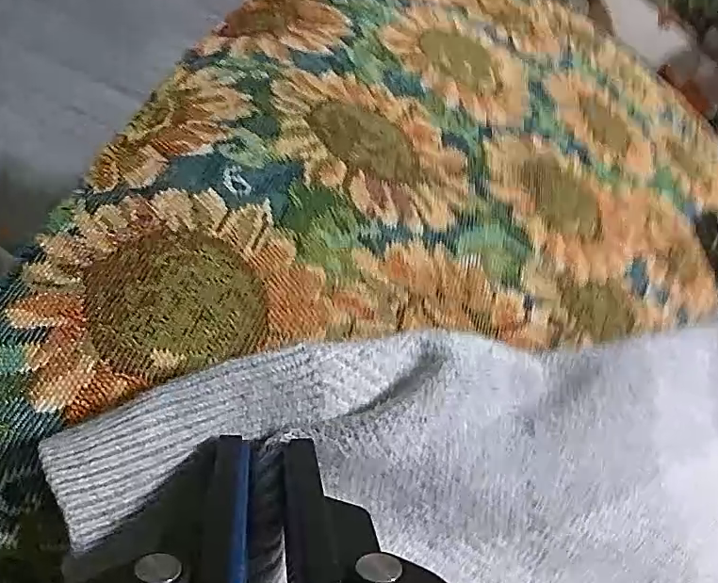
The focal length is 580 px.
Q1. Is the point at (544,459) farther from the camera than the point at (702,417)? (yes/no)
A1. no

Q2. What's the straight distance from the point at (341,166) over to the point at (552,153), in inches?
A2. 4.7

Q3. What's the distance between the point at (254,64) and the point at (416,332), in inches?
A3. 4.7

